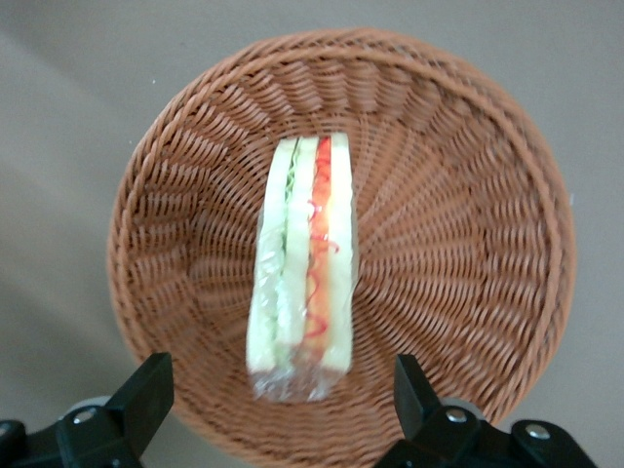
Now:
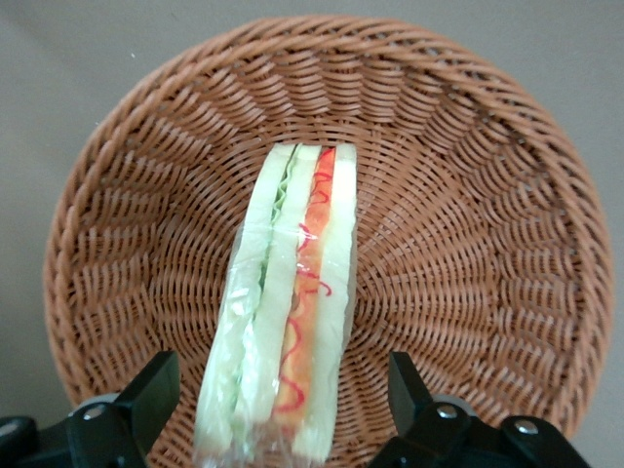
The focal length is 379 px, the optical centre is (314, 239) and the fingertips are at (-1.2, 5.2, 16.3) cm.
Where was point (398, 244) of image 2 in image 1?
[392, 212]
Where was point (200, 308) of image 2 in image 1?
[233, 286]
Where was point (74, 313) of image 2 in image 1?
[135, 297]
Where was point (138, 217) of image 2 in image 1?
[175, 215]
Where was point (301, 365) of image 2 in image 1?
[321, 303]
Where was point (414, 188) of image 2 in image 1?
[401, 164]
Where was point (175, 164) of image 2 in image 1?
[200, 167]
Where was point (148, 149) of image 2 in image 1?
[179, 157]
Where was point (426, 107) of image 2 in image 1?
[403, 95]
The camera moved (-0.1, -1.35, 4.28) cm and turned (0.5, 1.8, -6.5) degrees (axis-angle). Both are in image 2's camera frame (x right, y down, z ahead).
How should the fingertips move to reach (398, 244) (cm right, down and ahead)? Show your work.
Same point in image 1: (392, 212)
Lens distortion: small
Corrected for the turn = (392, 212) rotated by (-0.5, -1.8, 6.5) degrees = (382, 224)
Shift in y = 224 − 244 = -20 px
Pixels from centre = 224 − 239 = -15 px
Depth = (focal length × move down − pixels from centre × move ahead) / shift = (379 × (-1.35) − (-15) × 4.28) / (-20) = (-511.65 − (-64.2)) / (-20) = -447.45 / (-20) = 22.4 cm
Right of the camera = (x − centre x) × depth / focal length = (398 − 314) × 22.4 / 379 = 5.0 cm
Down from the camera = (y − centre y) × depth / focal length = (244 − 239) × 22.4 / 379 = 0.3 cm
Offset = (right, down, depth) − fingertips = (5.0, 0.3, 22.4) − (-1.2, 5.2, 16.3) = (6.2, -4.9, 6.1) cm
Between the fingers? no
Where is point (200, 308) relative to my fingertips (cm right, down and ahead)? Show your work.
Same point in image 1: (233, 286)
Lens distortion: small
Corrected for the turn = (233, 286) rotated by (-0.5, -1.8, 6.5) degrees = (215, 279)
Shift in y = 279 − 308 = -29 px
Pixels from centre = 279 − 239 = 40 px
Depth = (focal length × move down − pixels from centre × move ahead) / shift = (379 × (-1.35) − 40 × 4.28) / (-29) = (-511.65 − 171.2) / (-29) = -682.85 / (-29) = 23.5 cm
Right of the camera = (x − centre x) × depth / focal length = (200 − 314) × 23.5 / 379 = -7.1 cm
Down from the camera = (y − centre y) × depth / focal length = (308 − 239) × 23.5 / 379 = 4.3 cm
Offset = (right, down, depth) − fingertips = (-7.1, 4.3, 23.5) − (-1.2, 5.2, 16.3) = (-5.9, -0.9, 7.2) cm
Between the fingers? no
